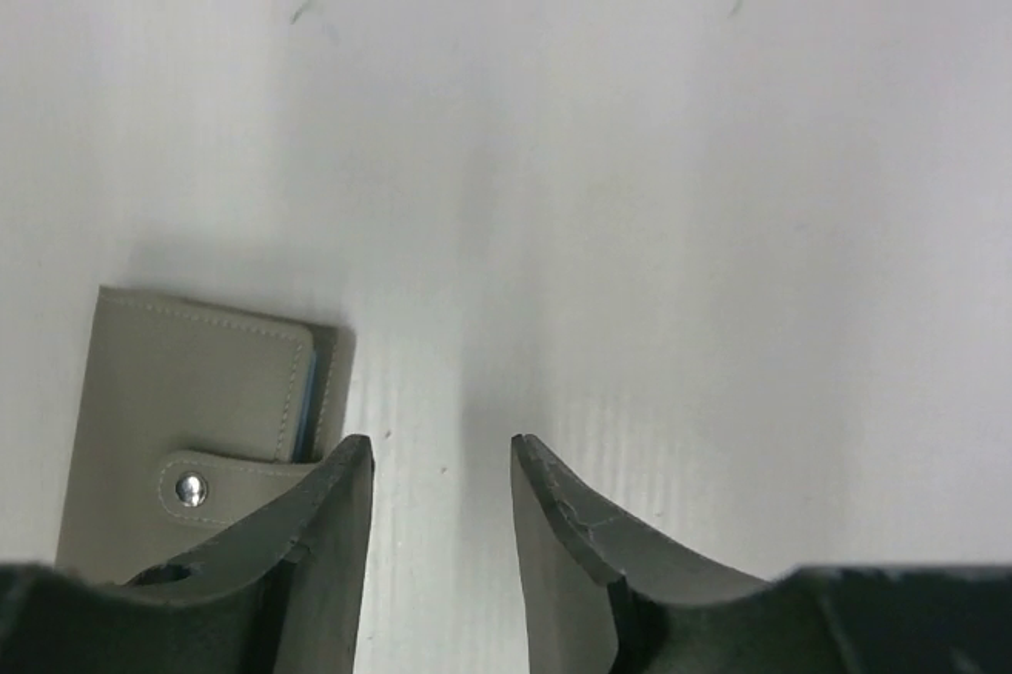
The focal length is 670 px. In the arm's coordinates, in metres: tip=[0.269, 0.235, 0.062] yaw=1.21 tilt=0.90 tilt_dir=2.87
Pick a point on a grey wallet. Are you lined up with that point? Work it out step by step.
Grey wallet: pixel (207, 416)
Going straight down, the gripper lands at: (462, 428)
Error right in the picture ≈ -0.079 m
Error up in the picture ≈ 0.003 m
Picture right, in the arm's axes = (cos(yaw), sin(yaw)) = (cos(1.21), sin(1.21)) = (0.353, 0.936)
Picture up, in the arm's axes = (-sin(yaw), cos(yaw)) = (-0.936, 0.353)
Move = error right * picture right + error up * picture up = -0.079 * (0.353, 0.936) + 0.003 * (-0.936, 0.353) = (-0.031, -0.073) m
Target = tip + move = (0.269, 0.235) + (-0.031, -0.073) = (0.238, 0.162) m
Distance to move = sqrt((-0.031)^2 + (-0.073)^2) = 0.079 m
Lined up (within 0.02 m)? 0.079 >= 0.02, so no
